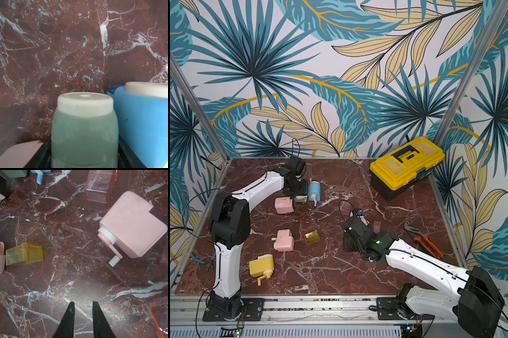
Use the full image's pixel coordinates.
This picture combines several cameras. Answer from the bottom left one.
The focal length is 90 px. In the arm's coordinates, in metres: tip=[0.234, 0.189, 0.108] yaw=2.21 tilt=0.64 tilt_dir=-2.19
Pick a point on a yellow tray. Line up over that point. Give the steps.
Yellow tray: pixel (25, 254)
Going straight down, the gripper lands at: (94, 287)
Gap right in the picture ~ -0.125 m
Gap up in the picture ~ 0.059 m
Picture right, in the arm's axes = (cos(yaw), sin(yaw)) = (cos(2.21), sin(2.21)) = (-0.597, 0.803)
Picture up, in the arm's axes = (-sin(yaw), cos(yaw)) = (-0.803, -0.597)
Move = gap right * picture right + gap up * picture up = -0.125 * (-0.597, 0.803) + 0.059 * (-0.803, -0.597) = (0.027, -0.136) m
Goal = tip + move = (0.234, 0.189) + (0.027, -0.136) = (0.261, 0.053) m
Distance to move = sqrt(0.027**2 + (-0.136)**2) = 0.139 m
Lined up already (within 0.02 m)? 0.139 >= 0.02, so no
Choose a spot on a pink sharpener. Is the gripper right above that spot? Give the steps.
Pink sharpener: pixel (132, 225)
Going straight down, the gripper lands at: (94, 287)
Gap right in the picture ~ 0.061 m
Gap up in the picture ~ 0.090 m
Picture right, in the arm's axes = (cos(yaw), sin(yaw)) = (cos(2.21), sin(2.21)) = (-0.597, 0.803)
Picture up, in the arm's axes = (-sin(yaw), cos(yaw)) = (-0.803, -0.597)
Move = gap right * picture right + gap up * picture up = 0.061 * (-0.597, 0.803) + 0.090 * (-0.803, -0.597) = (-0.109, -0.005) m
Goal = tip + move = (0.234, 0.189) + (-0.109, -0.005) = (0.125, 0.184) m
Distance to move = sqrt((-0.109)**2 + (-0.005)**2) = 0.109 m
Lined up (within 0.02 m)? 0.109 >= 0.02, so no
